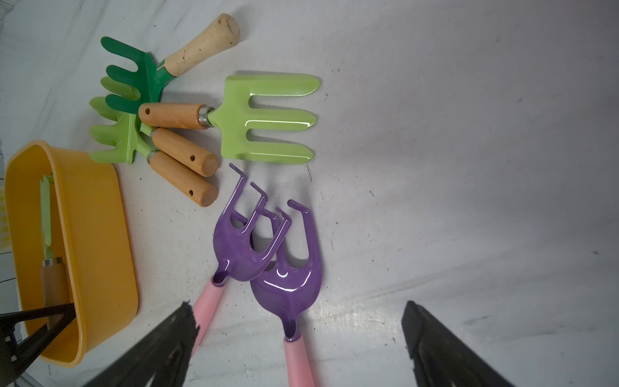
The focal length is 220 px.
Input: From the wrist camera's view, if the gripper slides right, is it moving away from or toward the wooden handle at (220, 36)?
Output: Away from.
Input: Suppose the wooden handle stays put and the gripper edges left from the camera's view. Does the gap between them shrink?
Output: Yes.
